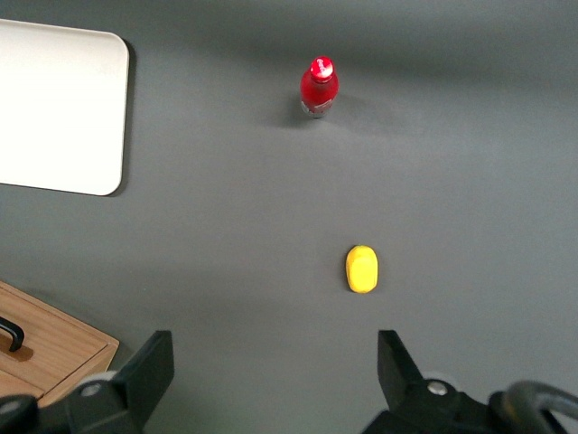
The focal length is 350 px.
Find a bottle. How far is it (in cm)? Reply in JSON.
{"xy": [320, 83], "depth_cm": 41.4}
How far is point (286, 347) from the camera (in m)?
0.625
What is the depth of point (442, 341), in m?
0.618
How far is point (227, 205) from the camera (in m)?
0.596
